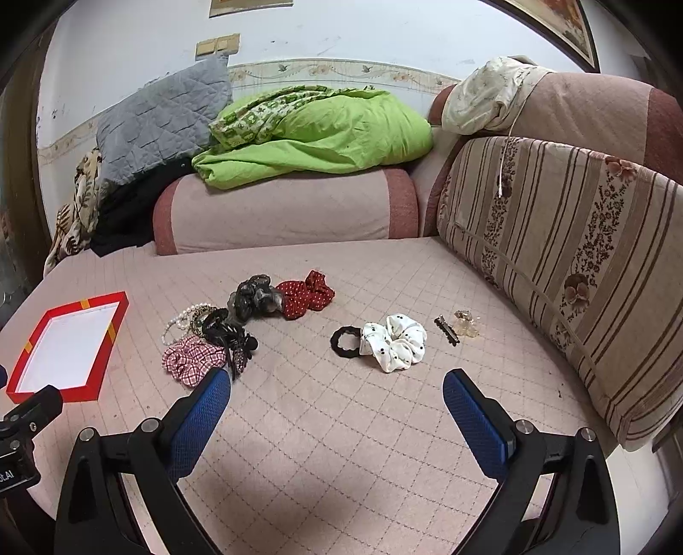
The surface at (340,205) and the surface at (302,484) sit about 636 millimetres from each other.
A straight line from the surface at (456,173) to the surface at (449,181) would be 38 millimetres long.
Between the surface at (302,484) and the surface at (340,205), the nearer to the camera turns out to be the surface at (302,484).
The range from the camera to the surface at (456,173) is 603 millimetres.
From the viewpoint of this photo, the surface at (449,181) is 638 millimetres away.
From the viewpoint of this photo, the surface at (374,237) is 722 millimetres away.
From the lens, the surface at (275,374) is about 318 millimetres away.
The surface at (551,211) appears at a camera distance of 307 millimetres.
